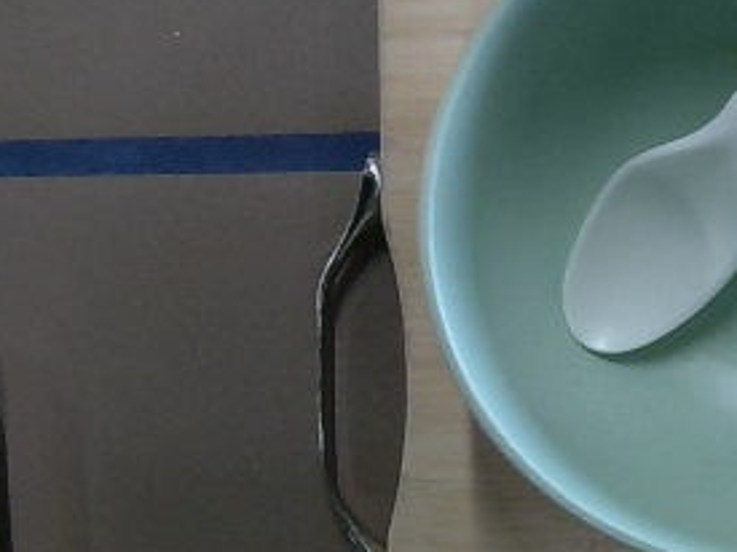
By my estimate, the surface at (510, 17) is 25 cm from the camera.
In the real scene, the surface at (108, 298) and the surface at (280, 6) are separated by 9 cm, point to point.
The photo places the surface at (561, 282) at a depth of 28 cm.
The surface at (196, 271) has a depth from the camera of 34 cm.
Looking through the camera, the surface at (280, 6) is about 34 cm away.
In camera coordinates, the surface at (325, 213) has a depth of 33 cm.
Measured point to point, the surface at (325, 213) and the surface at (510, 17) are 10 cm apart.
